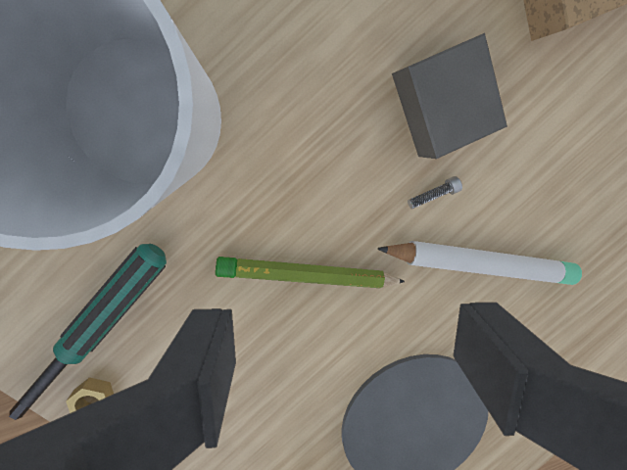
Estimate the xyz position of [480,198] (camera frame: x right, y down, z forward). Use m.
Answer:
(0.099, -0.022, 0.224)

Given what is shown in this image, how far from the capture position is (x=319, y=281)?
208 millimetres

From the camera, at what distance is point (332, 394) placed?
240mm

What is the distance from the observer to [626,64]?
0.22 meters

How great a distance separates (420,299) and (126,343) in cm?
17.2

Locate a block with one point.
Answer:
(451, 98)

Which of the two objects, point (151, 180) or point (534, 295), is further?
point (534, 295)

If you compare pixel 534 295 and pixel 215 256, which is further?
pixel 534 295

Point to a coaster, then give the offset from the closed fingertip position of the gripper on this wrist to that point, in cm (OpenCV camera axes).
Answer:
[413, 417], offset (5.8, 9.4, 14.7)

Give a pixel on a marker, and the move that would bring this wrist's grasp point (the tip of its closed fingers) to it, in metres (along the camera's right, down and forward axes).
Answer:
(485,262), offset (0.091, -0.011, 0.116)

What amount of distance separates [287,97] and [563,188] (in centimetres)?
17.6

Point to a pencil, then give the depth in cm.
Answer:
(303,273), 20.5 cm

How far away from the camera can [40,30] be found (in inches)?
5.12

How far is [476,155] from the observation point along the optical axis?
0.710ft

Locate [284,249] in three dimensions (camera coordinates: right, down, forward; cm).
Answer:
(-1.6, 0.8, 21.1)

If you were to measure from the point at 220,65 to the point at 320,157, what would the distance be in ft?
0.22

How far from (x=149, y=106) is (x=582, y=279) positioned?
28.1cm

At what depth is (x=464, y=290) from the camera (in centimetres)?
23.8

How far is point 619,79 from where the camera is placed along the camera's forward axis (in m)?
0.22

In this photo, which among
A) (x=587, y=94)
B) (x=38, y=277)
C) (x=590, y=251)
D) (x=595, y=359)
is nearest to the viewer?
(x=38, y=277)

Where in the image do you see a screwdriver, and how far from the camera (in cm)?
(98, 317), 18.6 cm

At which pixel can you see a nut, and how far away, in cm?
(88, 389), 20.2 cm

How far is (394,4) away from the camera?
18.9 centimetres
